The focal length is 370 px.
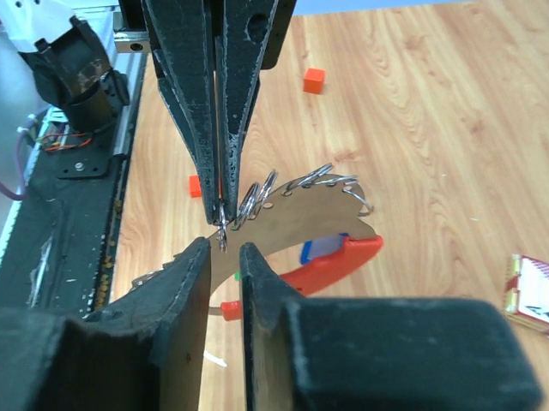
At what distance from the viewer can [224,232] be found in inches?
6.32

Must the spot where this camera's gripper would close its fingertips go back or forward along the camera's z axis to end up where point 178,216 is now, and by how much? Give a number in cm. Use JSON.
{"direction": "forward", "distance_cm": 28.7}

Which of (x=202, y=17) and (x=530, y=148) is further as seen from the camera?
(x=530, y=148)

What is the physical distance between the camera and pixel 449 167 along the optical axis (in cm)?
47.8

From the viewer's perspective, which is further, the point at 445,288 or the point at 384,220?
the point at 384,220

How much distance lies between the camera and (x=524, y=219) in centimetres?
44.0

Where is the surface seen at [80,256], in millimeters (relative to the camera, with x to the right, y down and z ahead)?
(-225, 59, 405)

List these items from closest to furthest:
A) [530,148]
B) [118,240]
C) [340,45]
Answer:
[118,240] → [530,148] → [340,45]

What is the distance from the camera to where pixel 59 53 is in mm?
381

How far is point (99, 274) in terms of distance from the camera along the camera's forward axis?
39.8cm

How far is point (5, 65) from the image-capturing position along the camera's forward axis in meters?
0.581

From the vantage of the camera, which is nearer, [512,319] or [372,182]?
[512,319]

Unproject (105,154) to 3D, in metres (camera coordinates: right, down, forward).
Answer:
(-0.227, -0.069, 0.474)

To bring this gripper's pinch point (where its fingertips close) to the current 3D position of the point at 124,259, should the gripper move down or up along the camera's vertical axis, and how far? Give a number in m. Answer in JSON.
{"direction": "down", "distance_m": 0.044}

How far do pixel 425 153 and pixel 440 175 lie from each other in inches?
1.45

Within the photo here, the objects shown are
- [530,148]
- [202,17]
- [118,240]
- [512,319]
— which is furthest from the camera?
[530,148]

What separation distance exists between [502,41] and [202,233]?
558 mm

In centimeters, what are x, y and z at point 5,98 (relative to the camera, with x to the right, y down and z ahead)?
(-42.5, -16.9, 53.8)

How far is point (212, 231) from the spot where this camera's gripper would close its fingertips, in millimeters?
281

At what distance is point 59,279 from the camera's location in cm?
39.0

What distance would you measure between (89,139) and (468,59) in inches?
22.62

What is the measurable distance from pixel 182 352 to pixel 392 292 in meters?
0.340

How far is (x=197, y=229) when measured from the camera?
426 mm

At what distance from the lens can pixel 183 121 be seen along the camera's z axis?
0.172 metres

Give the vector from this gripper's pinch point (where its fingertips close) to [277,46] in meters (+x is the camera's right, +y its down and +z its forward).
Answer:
(0.022, -0.092, 0.026)

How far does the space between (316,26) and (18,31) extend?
454 mm

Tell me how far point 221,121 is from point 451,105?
48.8 cm
